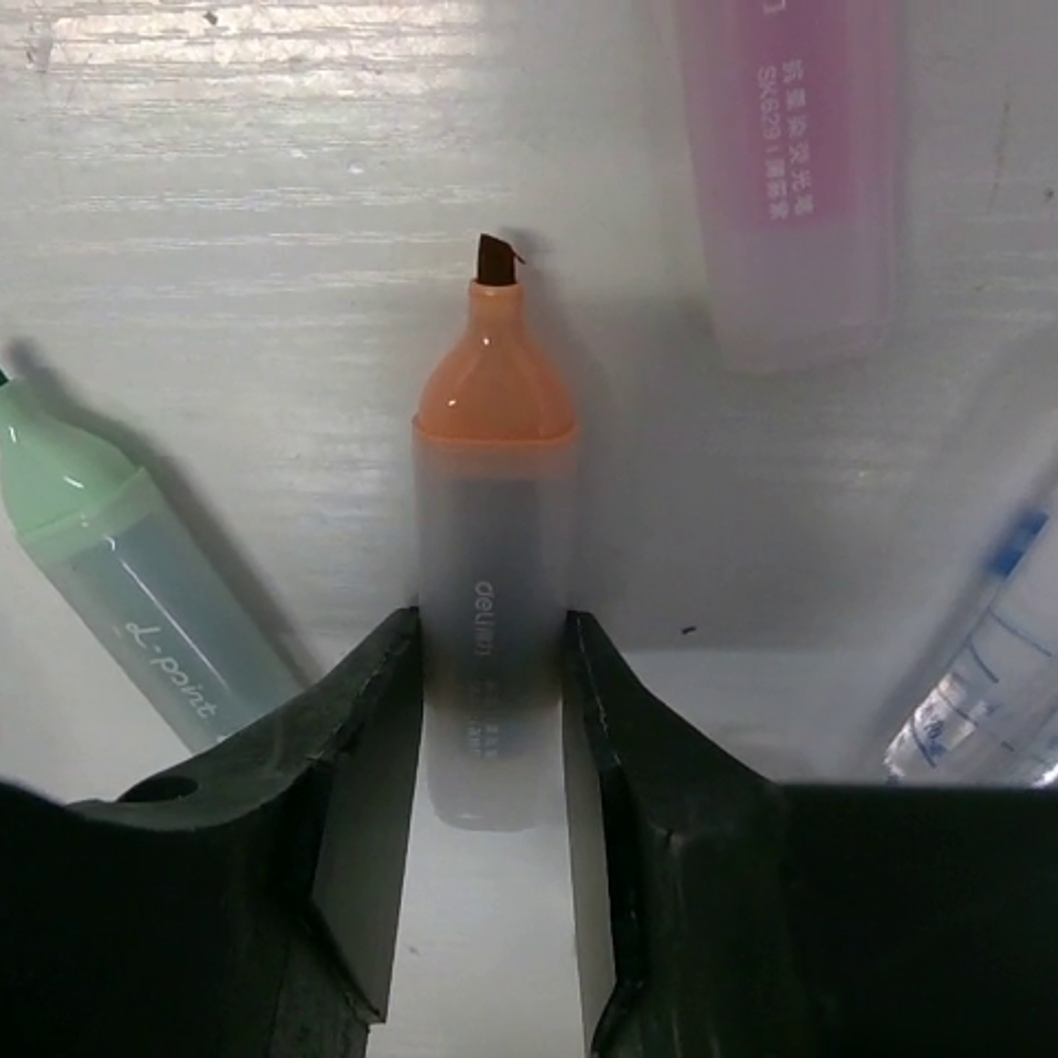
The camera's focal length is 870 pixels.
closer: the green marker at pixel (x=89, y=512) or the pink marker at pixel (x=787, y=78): pink marker
